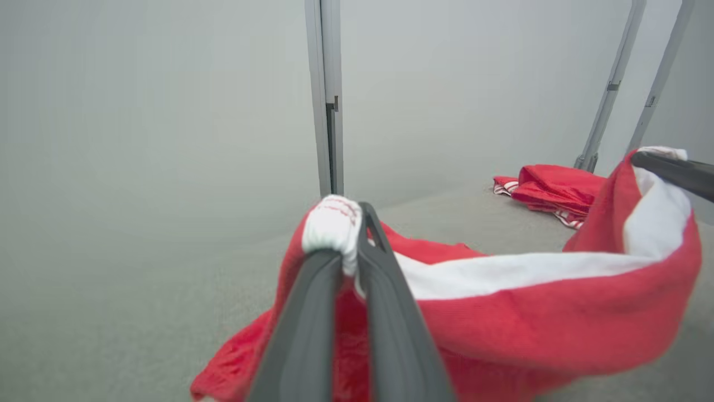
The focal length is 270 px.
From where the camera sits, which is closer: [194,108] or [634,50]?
[194,108]

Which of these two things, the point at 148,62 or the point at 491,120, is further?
the point at 491,120

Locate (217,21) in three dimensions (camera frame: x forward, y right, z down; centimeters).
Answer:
(46.2, -23.9, -29.7)

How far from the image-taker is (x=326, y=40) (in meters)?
0.55

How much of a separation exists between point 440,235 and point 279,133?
40.3 centimetres

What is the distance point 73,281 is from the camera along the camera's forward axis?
54.0cm

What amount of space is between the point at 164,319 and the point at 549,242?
44.2cm

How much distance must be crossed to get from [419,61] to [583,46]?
64.4 cm

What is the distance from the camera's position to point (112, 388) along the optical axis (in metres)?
0.20

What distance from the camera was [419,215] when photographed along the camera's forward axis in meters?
0.41

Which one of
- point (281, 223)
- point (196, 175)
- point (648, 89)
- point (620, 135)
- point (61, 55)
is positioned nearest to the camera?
point (61, 55)

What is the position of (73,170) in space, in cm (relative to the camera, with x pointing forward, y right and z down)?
(46.5, -50.0, -4.2)

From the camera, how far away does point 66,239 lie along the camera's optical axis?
50.4 centimetres

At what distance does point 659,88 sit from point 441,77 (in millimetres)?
835

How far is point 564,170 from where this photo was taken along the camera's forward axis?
0.47m

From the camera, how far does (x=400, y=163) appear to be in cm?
76.3

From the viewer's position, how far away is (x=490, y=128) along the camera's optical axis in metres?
0.85

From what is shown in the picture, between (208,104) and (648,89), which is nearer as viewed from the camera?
(208,104)

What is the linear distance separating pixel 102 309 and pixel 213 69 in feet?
1.34

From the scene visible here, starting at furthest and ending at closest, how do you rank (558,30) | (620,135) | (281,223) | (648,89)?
(620,135), (648,89), (558,30), (281,223)

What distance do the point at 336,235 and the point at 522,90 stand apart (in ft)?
3.19

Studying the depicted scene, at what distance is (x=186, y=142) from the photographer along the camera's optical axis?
523mm

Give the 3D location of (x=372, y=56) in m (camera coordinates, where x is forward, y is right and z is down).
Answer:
(0.600, 0.035, -0.303)
